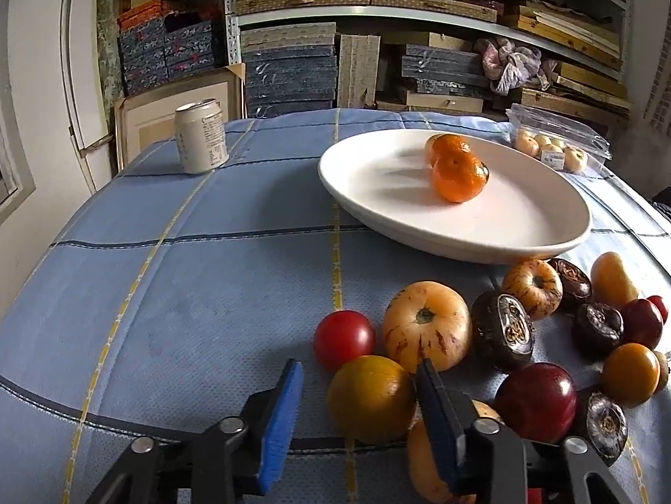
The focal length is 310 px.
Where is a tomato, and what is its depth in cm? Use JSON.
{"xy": [346, 335], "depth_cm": 14.0}
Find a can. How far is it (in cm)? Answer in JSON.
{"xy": [197, 122], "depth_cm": 28.9}
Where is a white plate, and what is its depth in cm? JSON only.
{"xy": [529, 211], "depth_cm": 26.9}
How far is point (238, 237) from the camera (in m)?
0.236
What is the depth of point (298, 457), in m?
0.122
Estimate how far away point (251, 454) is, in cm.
7.0
